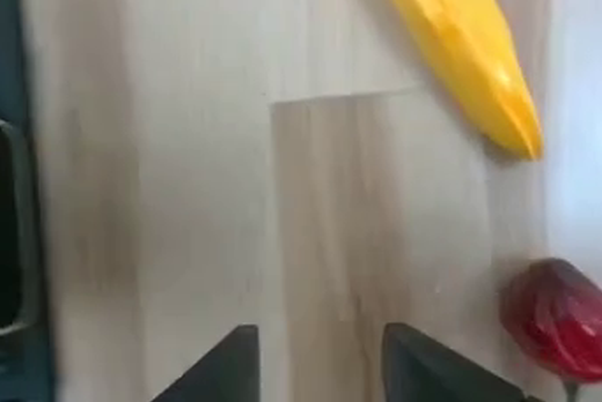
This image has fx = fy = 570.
Which way should I jog the tool to line it up with the red cherry, left or right? Format: JSON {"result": "right"}
